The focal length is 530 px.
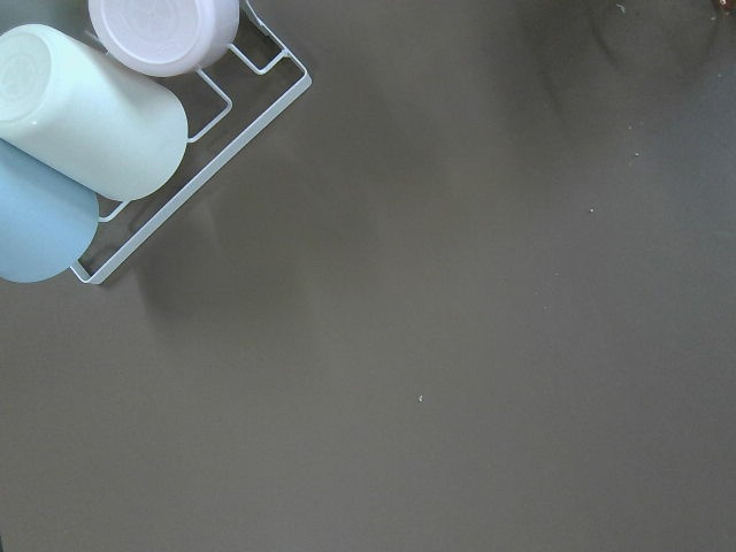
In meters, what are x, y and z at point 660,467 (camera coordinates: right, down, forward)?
(0.186, 0.120, 0.340)

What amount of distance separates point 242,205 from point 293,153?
0.054 m

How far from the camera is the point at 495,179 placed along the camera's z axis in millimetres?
374

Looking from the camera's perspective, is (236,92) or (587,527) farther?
(236,92)

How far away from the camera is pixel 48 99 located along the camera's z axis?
0.796 feet

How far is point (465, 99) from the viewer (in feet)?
1.255

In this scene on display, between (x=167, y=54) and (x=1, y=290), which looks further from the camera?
(x=1, y=290)

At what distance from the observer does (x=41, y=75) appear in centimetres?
24.3

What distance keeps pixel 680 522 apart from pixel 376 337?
225 millimetres

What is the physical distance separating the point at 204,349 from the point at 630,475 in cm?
30.2

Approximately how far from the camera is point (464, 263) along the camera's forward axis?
1.217 feet

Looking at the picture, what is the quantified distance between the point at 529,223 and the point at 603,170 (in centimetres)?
6.1

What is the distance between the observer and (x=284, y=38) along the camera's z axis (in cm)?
40.7

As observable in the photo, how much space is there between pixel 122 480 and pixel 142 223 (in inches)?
7.47

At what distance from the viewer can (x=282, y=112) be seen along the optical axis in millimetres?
401

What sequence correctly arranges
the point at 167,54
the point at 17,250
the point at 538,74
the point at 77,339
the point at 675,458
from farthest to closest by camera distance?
the point at 77,339
the point at 538,74
the point at 675,458
the point at 17,250
the point at 167,54

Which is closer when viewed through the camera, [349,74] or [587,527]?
[587,527]

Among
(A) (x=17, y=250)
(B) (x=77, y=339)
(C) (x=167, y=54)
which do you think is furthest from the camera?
(B) (x=77, y=339)

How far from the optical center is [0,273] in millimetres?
292

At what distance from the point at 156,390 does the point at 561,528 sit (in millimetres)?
295

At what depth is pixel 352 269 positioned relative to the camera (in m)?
0.382

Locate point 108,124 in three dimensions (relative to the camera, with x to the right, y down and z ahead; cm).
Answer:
(-13.1, -7.8, 26.9)

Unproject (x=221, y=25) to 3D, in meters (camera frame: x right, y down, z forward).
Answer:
(-0.076, -0.130, 0.275)
